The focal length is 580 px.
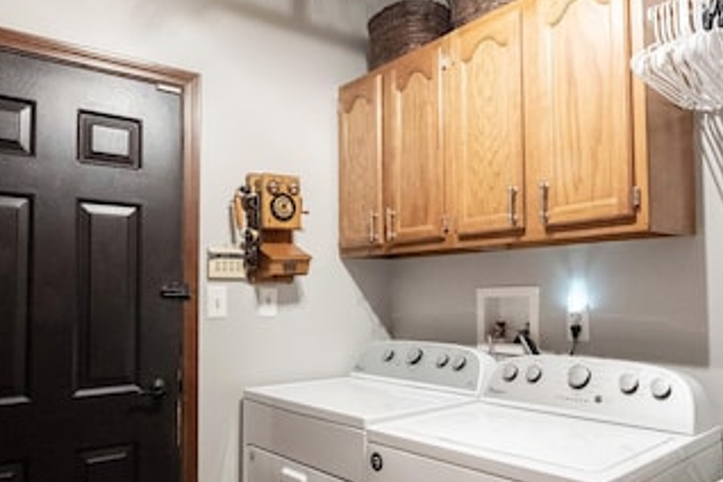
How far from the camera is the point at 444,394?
2078mm

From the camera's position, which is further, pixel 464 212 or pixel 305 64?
pixel 305 64

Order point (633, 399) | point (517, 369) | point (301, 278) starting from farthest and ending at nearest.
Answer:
point (301, 278) → point (517, 369) → point (633, 399)

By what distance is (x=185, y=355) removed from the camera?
2.14 metres

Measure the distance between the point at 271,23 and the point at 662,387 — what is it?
2.04 metres

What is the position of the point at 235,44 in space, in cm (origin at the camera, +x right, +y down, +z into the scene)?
(-51, -79, 241)

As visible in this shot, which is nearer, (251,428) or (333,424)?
(333,424)

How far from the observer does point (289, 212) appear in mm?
2330

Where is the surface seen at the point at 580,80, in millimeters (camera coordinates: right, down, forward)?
(641, -461, 1679)

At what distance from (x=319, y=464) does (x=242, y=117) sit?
139 centimetres

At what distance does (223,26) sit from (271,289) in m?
1.08

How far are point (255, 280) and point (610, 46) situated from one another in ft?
4.95

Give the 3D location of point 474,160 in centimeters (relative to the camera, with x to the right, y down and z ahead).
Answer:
(39, -27, 199)

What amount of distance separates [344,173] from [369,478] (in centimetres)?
138

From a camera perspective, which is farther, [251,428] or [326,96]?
[326,96]

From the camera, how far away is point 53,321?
190cm

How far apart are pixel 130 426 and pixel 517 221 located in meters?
1.49

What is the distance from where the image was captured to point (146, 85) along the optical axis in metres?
2.16

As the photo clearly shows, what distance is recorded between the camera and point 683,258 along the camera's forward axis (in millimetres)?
1719

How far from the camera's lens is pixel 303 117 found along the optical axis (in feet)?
8.43

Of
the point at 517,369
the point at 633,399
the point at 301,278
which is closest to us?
the point at 633,399

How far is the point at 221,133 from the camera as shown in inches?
91.9

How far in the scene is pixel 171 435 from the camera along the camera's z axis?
208cm
